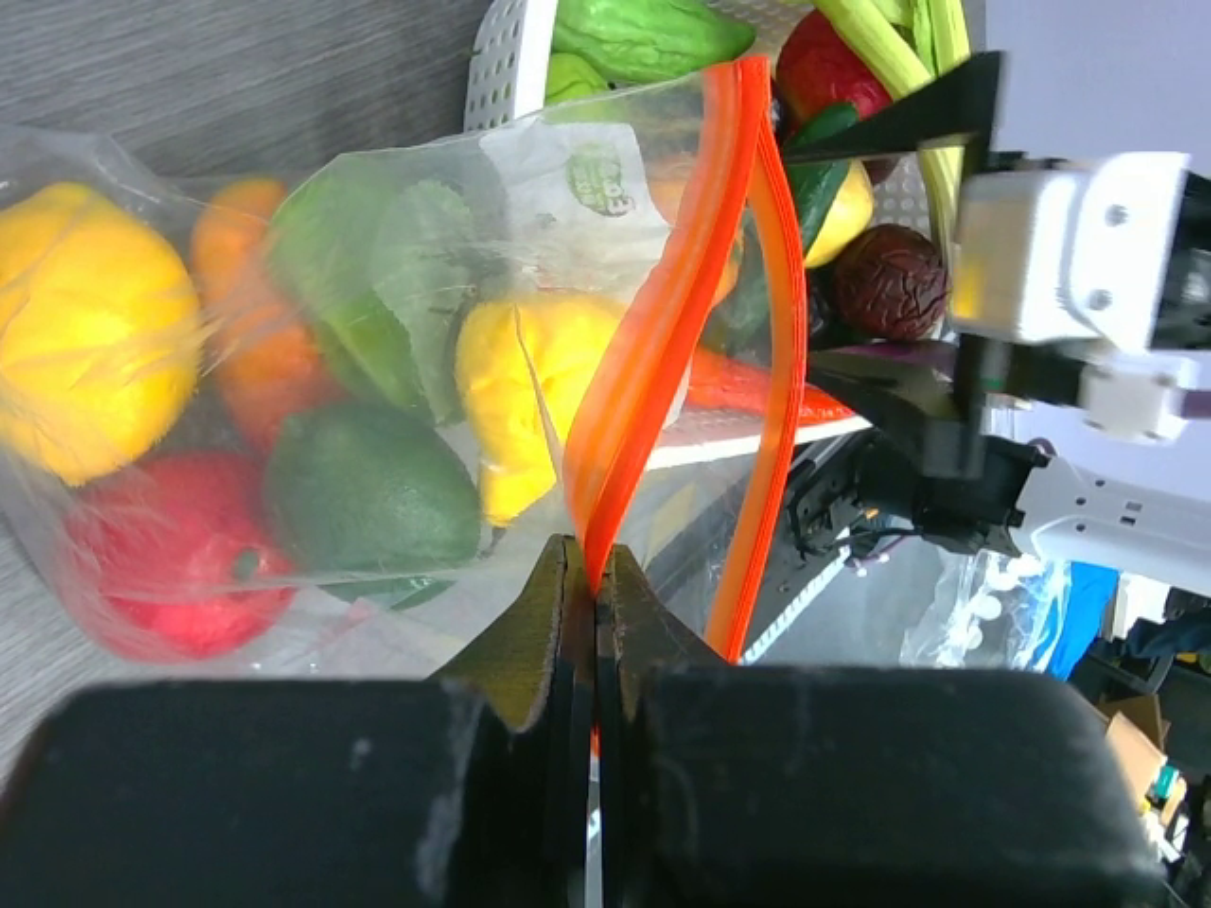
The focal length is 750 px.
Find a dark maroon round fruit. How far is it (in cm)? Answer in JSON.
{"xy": [890, 275], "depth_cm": 42.5}
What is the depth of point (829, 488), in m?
0.611
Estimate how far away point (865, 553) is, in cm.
69.7
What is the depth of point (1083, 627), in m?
1.000
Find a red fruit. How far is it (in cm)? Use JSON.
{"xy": [165, 549], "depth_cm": 26.2}
